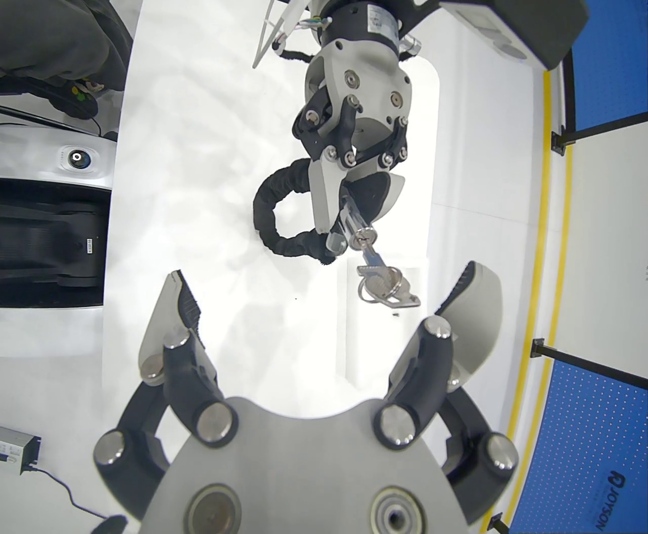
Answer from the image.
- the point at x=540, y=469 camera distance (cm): 154.7
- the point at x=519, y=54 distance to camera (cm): 10.7
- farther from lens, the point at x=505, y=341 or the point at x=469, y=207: point at x=505, y=341
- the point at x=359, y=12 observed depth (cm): 15.2
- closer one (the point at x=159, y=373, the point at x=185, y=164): point at x=159, y=373
